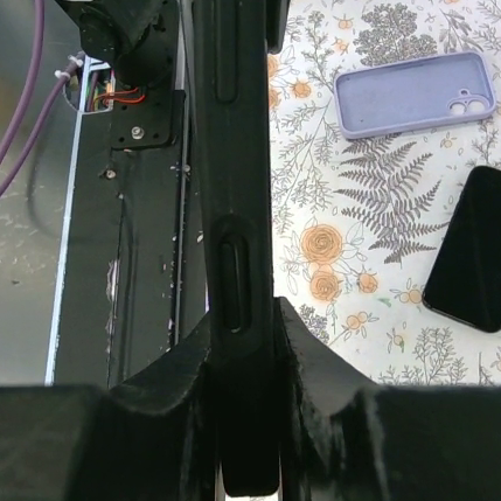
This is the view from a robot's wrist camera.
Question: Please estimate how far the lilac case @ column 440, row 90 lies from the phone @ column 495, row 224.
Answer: 15.0 centimeters.

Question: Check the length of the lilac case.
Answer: 15.3 centimeters.

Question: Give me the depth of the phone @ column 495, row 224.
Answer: 41.1 centimeters.

